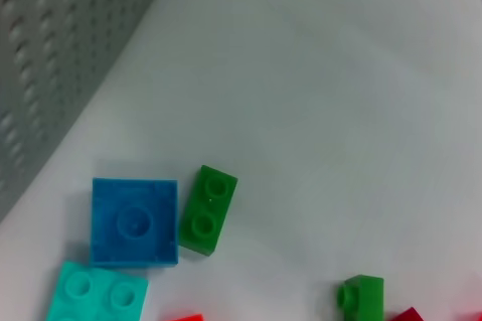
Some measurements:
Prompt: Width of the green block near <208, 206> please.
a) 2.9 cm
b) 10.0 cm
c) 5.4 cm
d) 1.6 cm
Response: d) 1.6 cm

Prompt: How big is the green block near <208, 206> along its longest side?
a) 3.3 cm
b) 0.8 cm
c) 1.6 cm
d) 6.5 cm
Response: a) 3.3 cm

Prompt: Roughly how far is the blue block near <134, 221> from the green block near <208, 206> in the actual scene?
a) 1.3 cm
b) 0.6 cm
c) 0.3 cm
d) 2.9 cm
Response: d) 2.9 cm

